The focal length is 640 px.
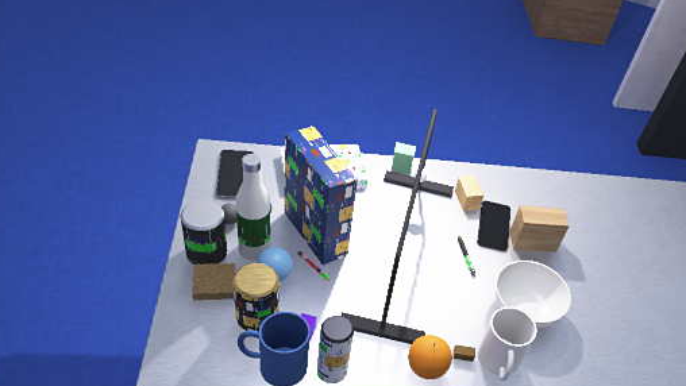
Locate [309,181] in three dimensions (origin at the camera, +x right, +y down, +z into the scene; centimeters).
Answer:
(-5.7, -2.0, 118.7)

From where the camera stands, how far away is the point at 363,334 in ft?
3.79

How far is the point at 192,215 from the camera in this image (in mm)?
1185

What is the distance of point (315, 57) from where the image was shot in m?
2.92

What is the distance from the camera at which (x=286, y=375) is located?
1.04 m

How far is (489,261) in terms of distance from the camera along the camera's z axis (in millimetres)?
1307

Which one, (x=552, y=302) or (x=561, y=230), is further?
(x=561, y=230)

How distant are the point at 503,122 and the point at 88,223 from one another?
5.378 ft

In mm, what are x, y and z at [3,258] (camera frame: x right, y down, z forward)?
(-967, 196, 1992)

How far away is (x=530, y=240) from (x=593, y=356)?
0.928 ft

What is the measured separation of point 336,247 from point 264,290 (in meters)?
0.22

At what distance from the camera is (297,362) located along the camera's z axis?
102.5 centimetres

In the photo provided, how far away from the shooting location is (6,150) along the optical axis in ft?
7.61

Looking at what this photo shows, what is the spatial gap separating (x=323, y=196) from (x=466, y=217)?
393 mm

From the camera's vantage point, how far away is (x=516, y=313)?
1.10m
